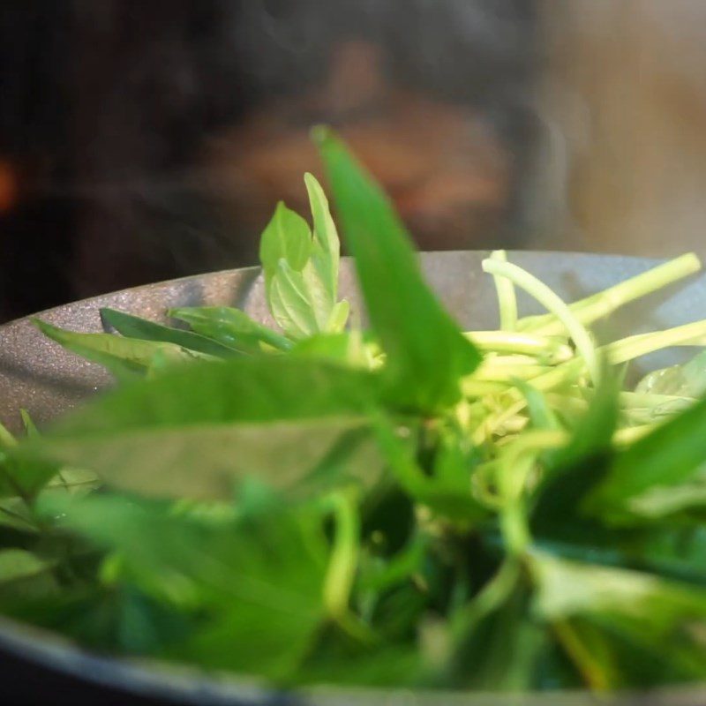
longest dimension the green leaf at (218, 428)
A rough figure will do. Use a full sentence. Measured end to end, the green leaf at (218, 428) is approximately 8 centimetres.
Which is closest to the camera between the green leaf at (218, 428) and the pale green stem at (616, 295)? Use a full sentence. In this photo, of the green leaf at (218, 428) and the pale green stem at (616, 295), the one closer to the camera is the green leaf.
